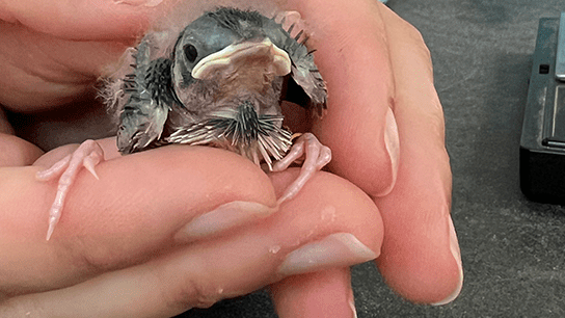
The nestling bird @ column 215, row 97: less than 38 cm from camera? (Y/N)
Y
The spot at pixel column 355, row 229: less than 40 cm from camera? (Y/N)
Y
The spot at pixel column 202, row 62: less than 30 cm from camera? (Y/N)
Y
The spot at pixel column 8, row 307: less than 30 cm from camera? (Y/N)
Y
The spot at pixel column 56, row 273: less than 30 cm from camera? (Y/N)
Y
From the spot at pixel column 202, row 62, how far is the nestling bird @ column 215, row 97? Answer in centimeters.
They're about 2.0 cm apart.
